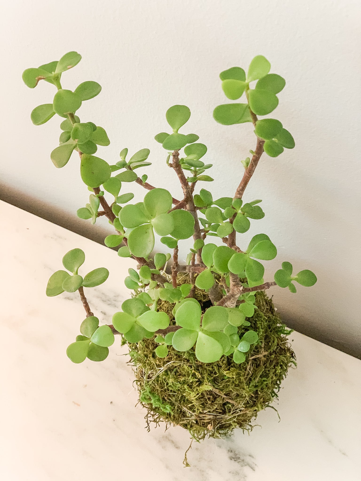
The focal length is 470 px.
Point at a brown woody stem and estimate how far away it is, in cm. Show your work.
Position in the image: (84, 302)
Edges: (79, 287), (89, 315)
Apparent size = √((89 − 79)² + (315 − 287)²) = 30 px
Actual size ≈ 1.9 cm
Depth = focal length × actual size / apparent size = 470 × 1.9 / 30 = 29.8 cm
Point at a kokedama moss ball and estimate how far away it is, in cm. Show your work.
Position in the image: (215, 380)
Edges: (141, 402), (292, 351)
Apparent size = √((292 − 141)² + (402 − 351)²) = 159 px
Actual size ≈ 12.1 cm
Depth = focal length × actual size / apparent size = 470 × 12.1 / 159 = 35.8 cm
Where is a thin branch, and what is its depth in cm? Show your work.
Position in the image: (241, 291)
Edges: (217, 302), (274, 282)
Apparent size = √((274 − 217)² + (302 − 282)²) = 60 px
Actual size ≈ 3.8 cm
Depth = focal length × actual size / apparent size = 470 × 3.8 / 60 = 29.8 cm
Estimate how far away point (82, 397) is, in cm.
43.0
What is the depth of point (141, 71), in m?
0.332
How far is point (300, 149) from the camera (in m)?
0.321
